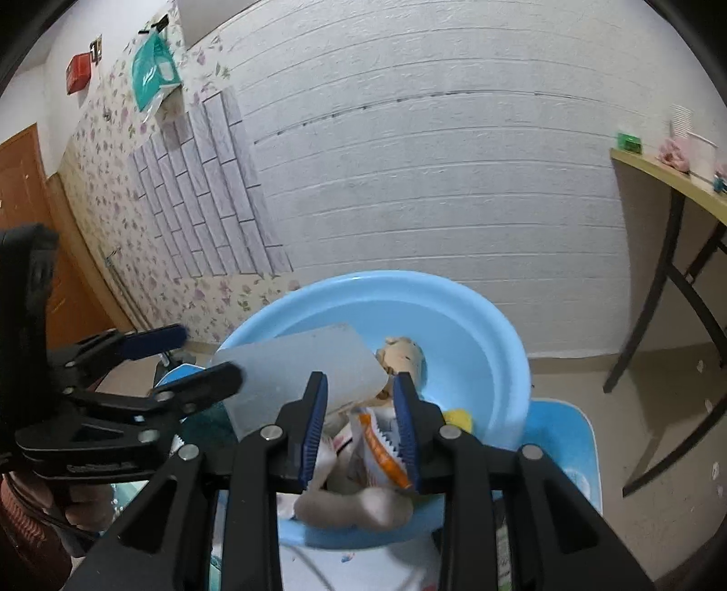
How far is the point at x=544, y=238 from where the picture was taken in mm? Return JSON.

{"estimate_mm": 551}

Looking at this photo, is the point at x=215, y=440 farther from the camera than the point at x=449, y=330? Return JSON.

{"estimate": false}

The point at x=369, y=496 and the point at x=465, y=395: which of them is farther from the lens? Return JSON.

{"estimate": "point at x=465, y=395"}

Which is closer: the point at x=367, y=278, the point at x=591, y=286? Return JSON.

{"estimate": "point at x=367, y=278"}

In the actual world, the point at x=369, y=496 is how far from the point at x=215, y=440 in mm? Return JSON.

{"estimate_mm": 118}

